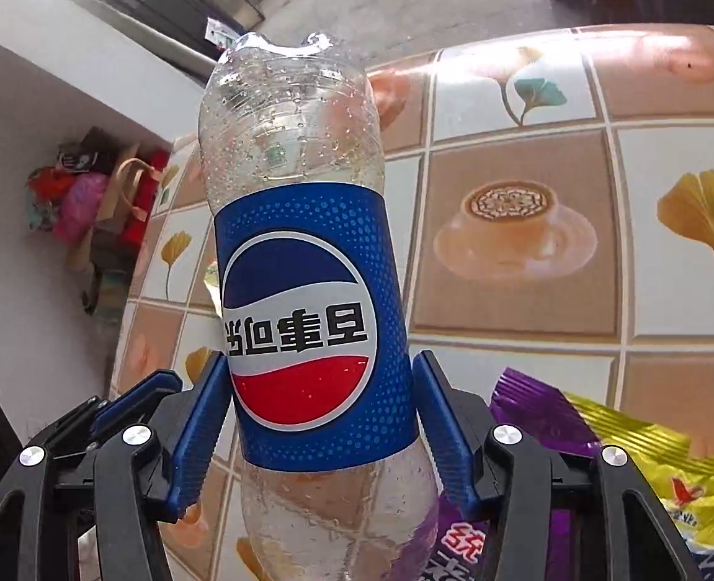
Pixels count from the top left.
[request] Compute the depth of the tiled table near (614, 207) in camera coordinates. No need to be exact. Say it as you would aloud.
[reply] one hundred forty-one millimetres
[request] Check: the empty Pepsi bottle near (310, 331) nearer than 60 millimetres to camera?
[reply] no
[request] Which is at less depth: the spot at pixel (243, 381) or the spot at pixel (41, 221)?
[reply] the spot at pixel (243, 381)
